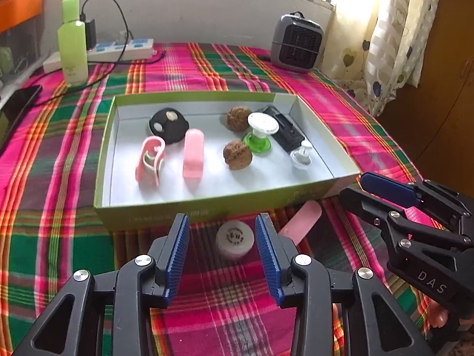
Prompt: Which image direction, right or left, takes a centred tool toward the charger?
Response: left

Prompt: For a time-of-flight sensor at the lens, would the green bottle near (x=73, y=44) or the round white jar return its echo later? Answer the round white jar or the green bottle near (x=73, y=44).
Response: the green bottle

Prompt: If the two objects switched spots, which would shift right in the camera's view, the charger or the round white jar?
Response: the charger

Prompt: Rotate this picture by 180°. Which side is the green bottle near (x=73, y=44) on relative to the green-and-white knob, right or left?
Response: right

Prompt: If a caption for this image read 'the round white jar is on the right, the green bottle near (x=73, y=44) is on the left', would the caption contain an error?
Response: no

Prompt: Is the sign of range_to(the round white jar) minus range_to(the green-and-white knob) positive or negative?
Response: negative

